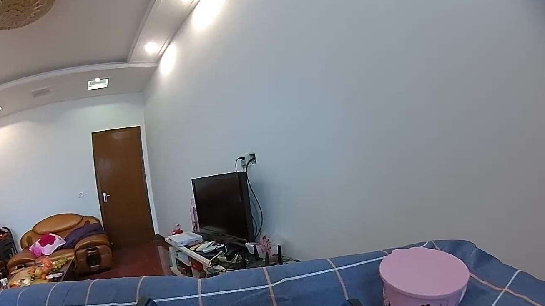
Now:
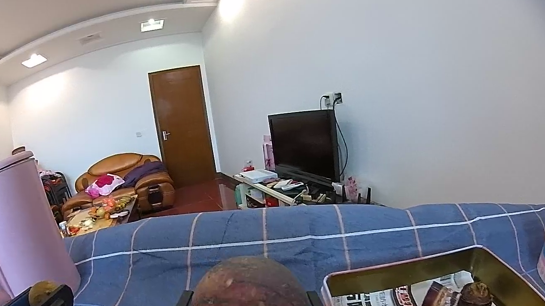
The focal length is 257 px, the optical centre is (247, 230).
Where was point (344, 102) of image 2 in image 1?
[257, 163]
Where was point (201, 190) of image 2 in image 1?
[139, 252]
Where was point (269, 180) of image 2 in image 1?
[193, 242]
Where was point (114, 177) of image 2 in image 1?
[56, 237]
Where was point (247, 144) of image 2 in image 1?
[180, 206]
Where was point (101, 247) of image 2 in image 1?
[2, 303]
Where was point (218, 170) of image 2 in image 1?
[156, 231]
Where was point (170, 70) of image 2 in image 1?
[112, 131]
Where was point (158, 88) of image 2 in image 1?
[100, 148]
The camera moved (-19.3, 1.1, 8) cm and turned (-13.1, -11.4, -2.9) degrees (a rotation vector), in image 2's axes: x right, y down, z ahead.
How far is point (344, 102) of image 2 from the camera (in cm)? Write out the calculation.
In image 1: (257, 163)
Lens distortion: too large to triangulate
Estimated depth ≈ 137.3 cm
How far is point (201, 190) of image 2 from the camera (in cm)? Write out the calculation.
In image 1: (139, 252)
Lens distortion: too large to triangulate
Estimated depth ≈ 388.7 cm
